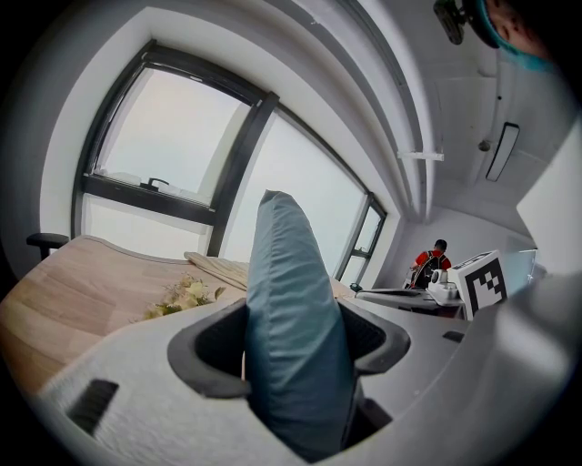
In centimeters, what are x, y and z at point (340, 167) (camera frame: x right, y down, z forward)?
(53.0, -67.7, 133.8)

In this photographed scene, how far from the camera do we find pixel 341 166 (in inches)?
51.17

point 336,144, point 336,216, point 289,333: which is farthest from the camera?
point 336,216

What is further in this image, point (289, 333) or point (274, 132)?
point (274, 132)

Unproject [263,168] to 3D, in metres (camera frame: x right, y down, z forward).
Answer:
(-0.196, -0.449, 0.924)

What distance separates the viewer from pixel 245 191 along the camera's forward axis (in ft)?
2.957

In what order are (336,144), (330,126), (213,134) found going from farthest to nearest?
(336,144), (330,126), (213,134)

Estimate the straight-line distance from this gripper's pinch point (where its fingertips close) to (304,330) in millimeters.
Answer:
34

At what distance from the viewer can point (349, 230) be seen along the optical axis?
181.3cm

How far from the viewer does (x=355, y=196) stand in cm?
166.8

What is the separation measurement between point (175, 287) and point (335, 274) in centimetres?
191.4

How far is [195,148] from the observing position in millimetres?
645

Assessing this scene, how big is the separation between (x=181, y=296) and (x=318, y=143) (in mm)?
1322

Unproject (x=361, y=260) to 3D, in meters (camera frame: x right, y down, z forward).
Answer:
(1.313, 0.544, 2.355)

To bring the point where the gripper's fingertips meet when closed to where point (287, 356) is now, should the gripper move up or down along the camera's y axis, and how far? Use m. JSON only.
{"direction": "down", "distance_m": 0.025}

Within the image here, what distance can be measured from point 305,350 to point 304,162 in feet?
4.018

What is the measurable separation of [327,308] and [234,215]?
0.914 meters

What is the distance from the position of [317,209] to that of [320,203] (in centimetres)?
7.0

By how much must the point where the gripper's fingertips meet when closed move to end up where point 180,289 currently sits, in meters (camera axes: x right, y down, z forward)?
(-0.283, 0.093, 0.164)

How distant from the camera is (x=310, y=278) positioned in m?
0.100

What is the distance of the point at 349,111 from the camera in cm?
75.6

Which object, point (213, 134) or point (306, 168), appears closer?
point (213, 134)

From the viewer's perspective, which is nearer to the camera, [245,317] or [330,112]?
[245,317]

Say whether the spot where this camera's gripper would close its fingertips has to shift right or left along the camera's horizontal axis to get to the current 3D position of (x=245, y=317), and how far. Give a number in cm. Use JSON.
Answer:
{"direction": "left", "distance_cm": 4.4}

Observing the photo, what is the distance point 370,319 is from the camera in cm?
6.8

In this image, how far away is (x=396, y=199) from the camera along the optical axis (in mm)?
1763

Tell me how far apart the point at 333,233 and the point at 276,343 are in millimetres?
1613
